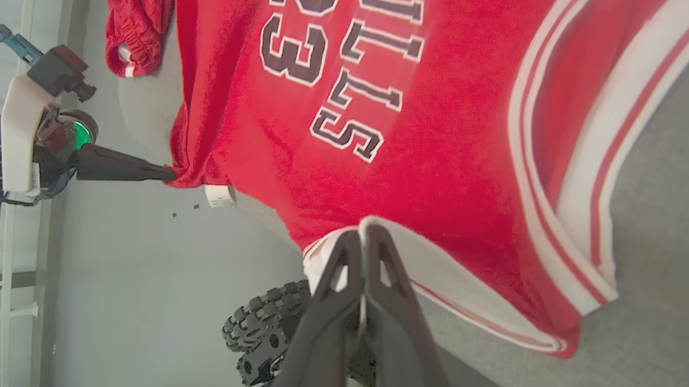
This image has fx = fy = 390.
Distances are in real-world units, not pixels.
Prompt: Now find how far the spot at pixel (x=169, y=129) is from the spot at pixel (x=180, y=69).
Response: 6.6 cm

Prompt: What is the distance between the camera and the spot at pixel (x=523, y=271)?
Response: 17.9 cm

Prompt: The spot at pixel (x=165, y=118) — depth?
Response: 43.3 cm

